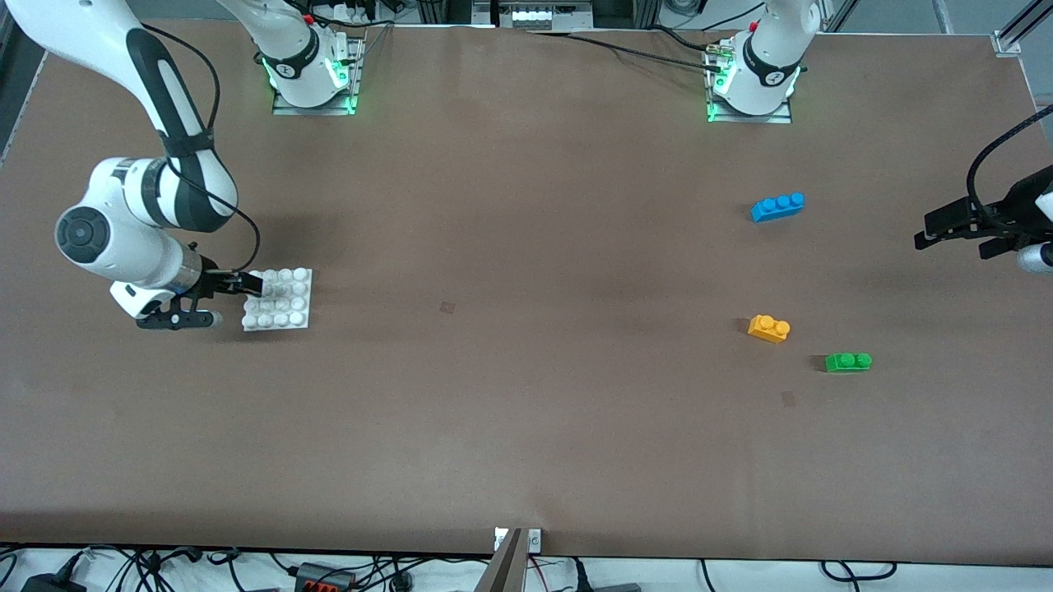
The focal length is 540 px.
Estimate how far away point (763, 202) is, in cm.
113.0
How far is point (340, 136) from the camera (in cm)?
124.1
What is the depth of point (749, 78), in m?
1.19
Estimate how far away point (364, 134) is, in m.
1.25
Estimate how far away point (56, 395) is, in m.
1.05
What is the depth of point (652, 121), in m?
1.26
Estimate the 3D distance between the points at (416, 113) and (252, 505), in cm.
89.3
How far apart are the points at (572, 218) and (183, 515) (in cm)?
94.4
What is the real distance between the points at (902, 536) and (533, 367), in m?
0.73
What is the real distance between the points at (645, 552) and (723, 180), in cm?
79.0
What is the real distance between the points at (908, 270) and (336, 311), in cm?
120.3
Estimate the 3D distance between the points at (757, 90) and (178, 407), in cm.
138.0
